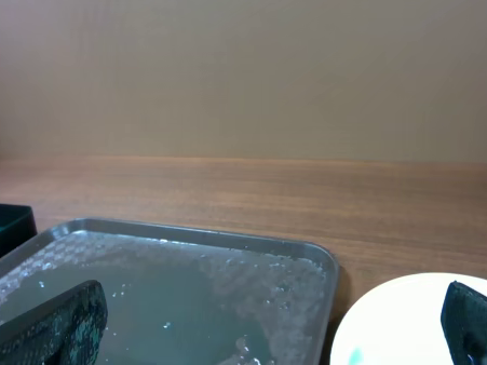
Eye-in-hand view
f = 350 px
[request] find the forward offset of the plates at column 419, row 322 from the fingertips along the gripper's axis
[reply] About 13.9 cm along the axis.
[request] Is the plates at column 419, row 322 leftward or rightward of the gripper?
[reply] right
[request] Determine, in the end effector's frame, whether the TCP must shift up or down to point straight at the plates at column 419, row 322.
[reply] It's down in the gripper's frame.
